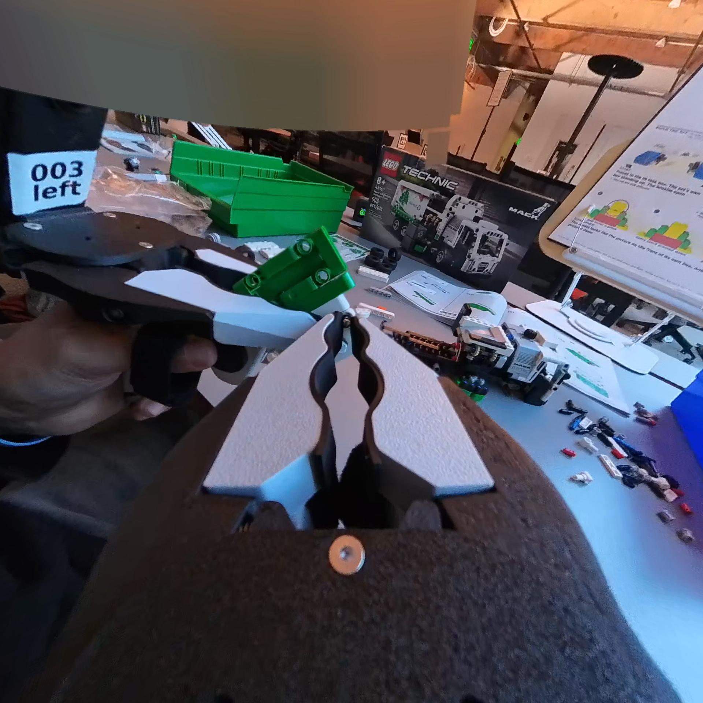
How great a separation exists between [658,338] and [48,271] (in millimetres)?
4489

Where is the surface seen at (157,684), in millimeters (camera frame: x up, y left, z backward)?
(-42, 25, -37)

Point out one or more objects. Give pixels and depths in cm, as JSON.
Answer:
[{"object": "green bin", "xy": [266, 198], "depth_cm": 50.6}]

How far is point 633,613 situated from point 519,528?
24.3 cm

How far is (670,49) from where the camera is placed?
13.554 ft

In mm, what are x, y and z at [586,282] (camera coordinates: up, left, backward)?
(371, -1259, -1578)

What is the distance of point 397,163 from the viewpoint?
2.022 feet

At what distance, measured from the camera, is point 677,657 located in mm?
177

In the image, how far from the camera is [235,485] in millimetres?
64

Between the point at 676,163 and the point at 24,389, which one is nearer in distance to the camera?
the point at 24,389

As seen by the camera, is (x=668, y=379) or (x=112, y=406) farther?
(x=668, y=379)

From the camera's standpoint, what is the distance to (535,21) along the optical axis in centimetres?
482.5

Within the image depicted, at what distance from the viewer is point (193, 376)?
16.2 cm

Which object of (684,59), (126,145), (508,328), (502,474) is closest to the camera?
(502,474)

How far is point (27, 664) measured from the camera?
14.0cm

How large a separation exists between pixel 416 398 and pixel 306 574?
5.3 cm

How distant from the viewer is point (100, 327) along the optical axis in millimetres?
150

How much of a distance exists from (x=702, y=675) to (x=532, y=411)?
8.07 inches
